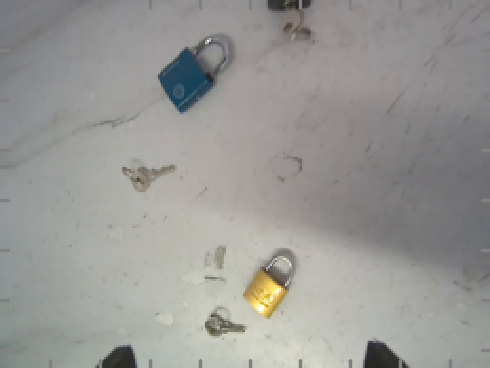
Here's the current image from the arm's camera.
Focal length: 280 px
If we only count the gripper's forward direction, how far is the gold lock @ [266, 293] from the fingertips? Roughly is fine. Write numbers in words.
four inches

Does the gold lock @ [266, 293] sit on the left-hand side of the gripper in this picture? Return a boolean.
false

